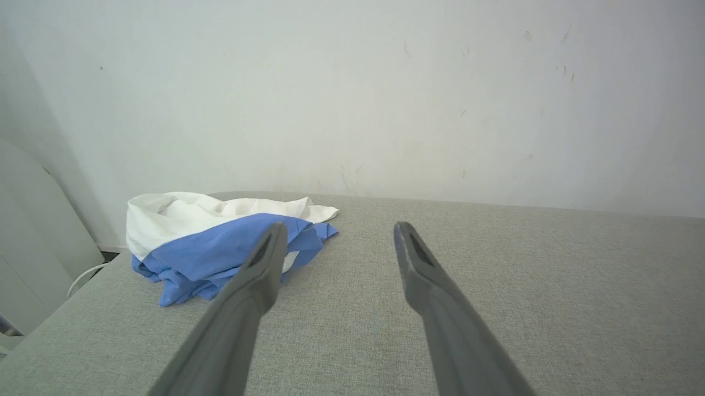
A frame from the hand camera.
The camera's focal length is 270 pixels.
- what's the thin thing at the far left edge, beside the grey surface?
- It looks like a white cable.
- Of the two, the spot at (439,147) and the point @ (209,242), which one is farther back? Reply in plain English.
- The spot at (439,147), I'd say.
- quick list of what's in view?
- Blue and white cloth, grey fabric-like surface, pale wall, gripper fingers, white cable, white panel at left.
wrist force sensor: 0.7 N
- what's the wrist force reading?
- The wrist force sensor reads 0.7 N.
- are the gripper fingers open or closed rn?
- The gripper fingers are open.
- The spot at (438,121) — depth? Reply in plain English.
- Its depth is about 54.7 cm.
